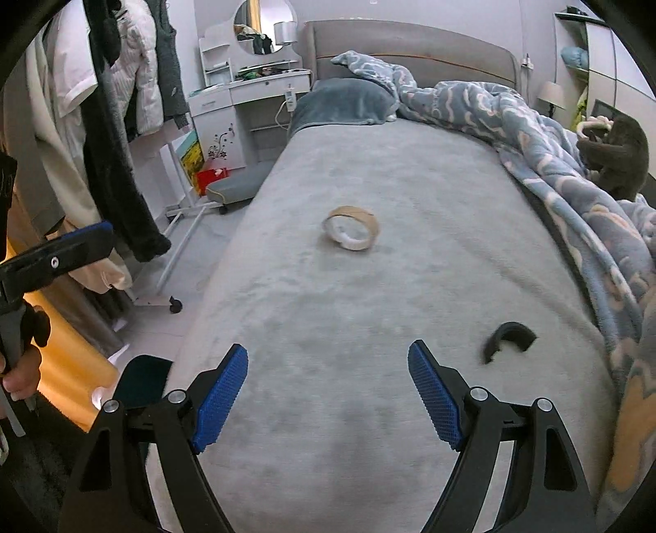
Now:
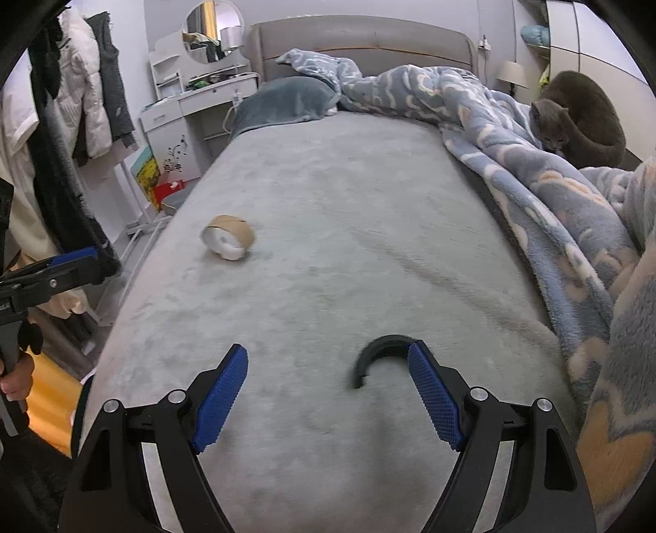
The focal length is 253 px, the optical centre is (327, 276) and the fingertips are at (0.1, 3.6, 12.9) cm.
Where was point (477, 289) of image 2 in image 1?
[552, 294]
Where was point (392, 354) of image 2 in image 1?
[508, 338]
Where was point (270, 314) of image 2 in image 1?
[407, 302]
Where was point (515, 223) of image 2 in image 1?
[572, 245]
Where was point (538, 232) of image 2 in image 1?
[590, 255]
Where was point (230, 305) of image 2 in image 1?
[362, 292]
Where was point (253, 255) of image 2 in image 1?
[373, 248]
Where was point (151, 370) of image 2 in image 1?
[283, 352]
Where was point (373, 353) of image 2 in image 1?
[501, 335]
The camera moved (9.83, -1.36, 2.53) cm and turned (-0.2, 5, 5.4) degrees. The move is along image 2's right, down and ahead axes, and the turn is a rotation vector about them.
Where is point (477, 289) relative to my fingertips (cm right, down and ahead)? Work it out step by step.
Same point in image 1: (552, 294)
Lens distortion: too large to triangulate
Estimated depth ≈ 18.4 cm
Right of the camera ≈ 12.5 cm
Down from the camera ≈ 1.1 cm
From the fingertips = (right, down, depth) − fingertips = (12.5, 1.1, 18.4) − (0.1, 3.6, 12.9) = (12.4, -2.5, 5.5) cm
If I closed now, would that point be between the fingertips? no
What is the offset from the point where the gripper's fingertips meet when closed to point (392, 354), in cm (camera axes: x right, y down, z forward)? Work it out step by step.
Same point in image 1: (508, 338)
Lens distortion: too large to triangulate
Estimated depth ≈ 16.2 cm
Right of the camera ≈ 4.4 cm
Down from the camera ≈ 5.3 cm
From the fingertips = (right, down, depth) − fingertips = (4.4, 5.3, 16.2) − (0.1, 3.6, 12.9) = (4.3, 1.7, 3.3) cm
If I closed now, would that point be between the fingertips? no
